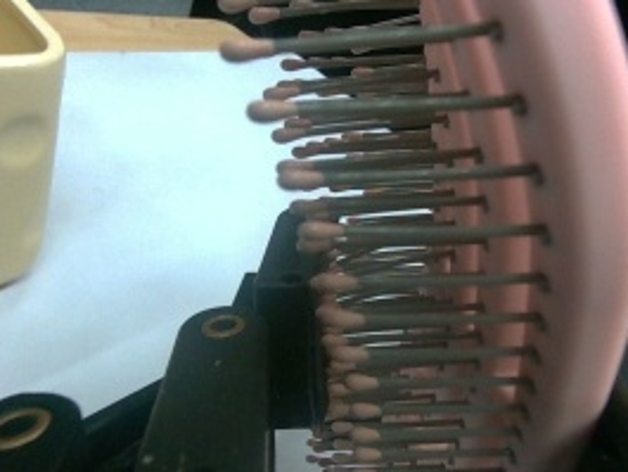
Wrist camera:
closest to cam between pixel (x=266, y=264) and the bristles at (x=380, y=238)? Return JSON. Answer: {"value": "bristles at (x=380, y=238)"}
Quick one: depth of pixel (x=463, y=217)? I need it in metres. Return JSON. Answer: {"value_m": 0.071}
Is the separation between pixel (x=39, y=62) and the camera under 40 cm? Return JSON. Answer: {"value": true}
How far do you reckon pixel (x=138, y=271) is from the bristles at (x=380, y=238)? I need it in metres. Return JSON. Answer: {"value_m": 0.220}
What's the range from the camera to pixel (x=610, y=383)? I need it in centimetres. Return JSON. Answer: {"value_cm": 6.1}
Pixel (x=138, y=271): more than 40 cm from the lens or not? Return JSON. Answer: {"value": false}
